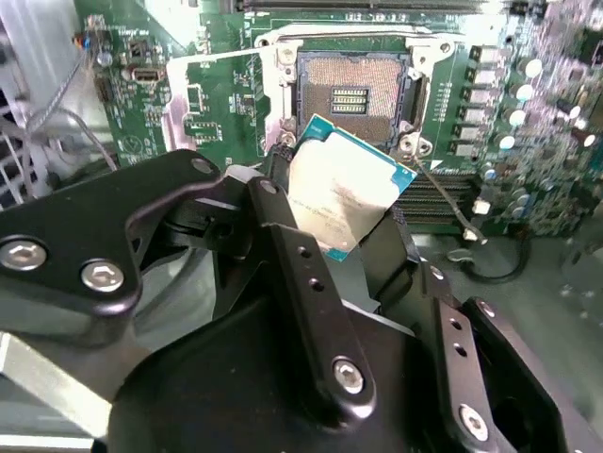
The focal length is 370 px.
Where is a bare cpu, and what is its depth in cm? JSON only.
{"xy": [348, 184], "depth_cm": 14.6}
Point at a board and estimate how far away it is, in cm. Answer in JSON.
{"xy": [207, 104], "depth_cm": 21.4}
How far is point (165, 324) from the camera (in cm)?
19.7
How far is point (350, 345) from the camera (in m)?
0.069
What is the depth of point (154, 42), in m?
0.197
